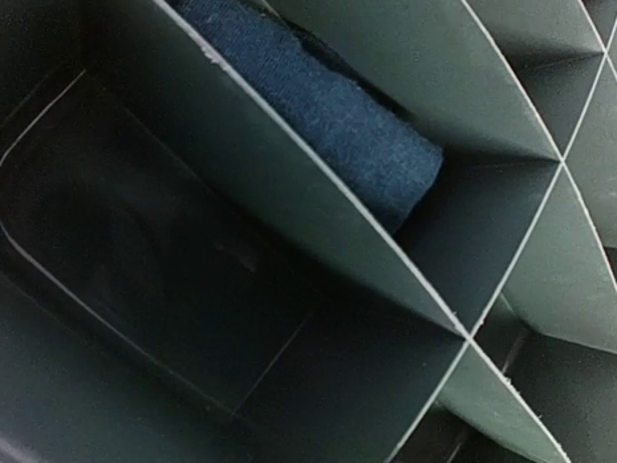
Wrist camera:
Do you think the point at <544, 153> or the point at <259, 366> is closer to the camera? Answer: The point at <544, 153>
For my depth test, please say which of the point at <139, 133> and the point at <612, 394> is the farther object. Answer: The point at <612, 394>
How much distance lies between the point at <259, 366> and the point at <414, 234>, point to point? (Unit: cm) A rough figure will do. Write numbers in words. Answer: Six centimetres
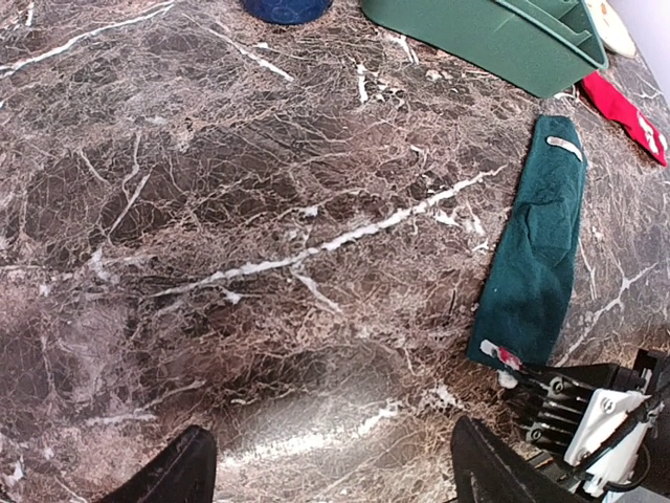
For my depth test, please say which of the worktop near <210, 210> and the green tray near <471, 31> is the farther object. Answer: The green tray
How much distance lies between the green tray near <471, 31> and the point at <556, 238>, point to point? (Unit: cm) A rough figure will do. Write numbers in words. Answer: Eighteen centimetres
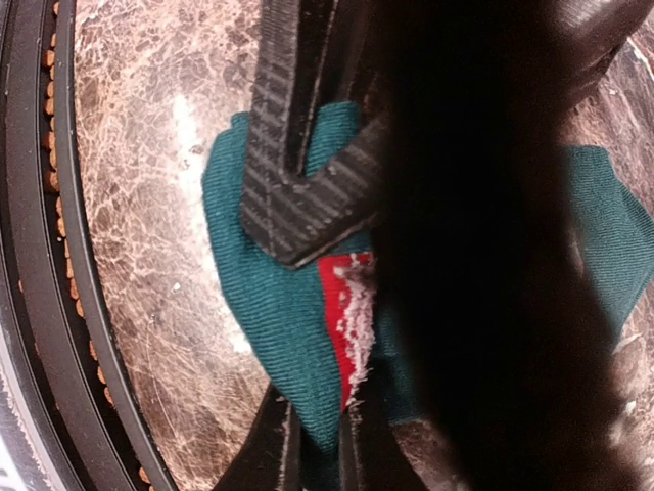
For my depth test, please say which of the point at <247, 247> and the point at <261, 456> is the farther object. Answer: The point at <247, 247>
How much distance lies between the teal sock near <267, 297> and the point at <132, 82>, point to point? (Unit: cm) A rough figure will do. Write numbers in words. Answer: Nine centimetres
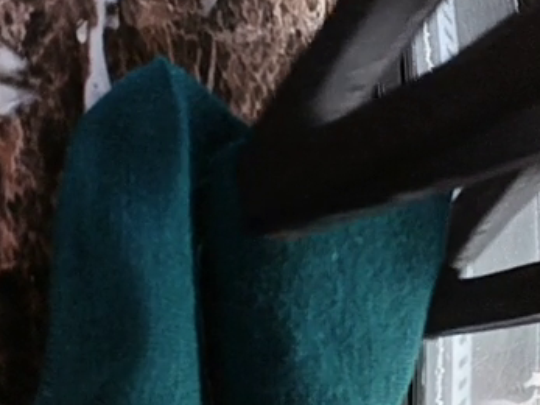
How much distance lies between the point at <298, 262> and the point at <28, 14>, point to point? (Unit: cm) A rough figure will do. Write numbers in words. Answer: Five centimetres
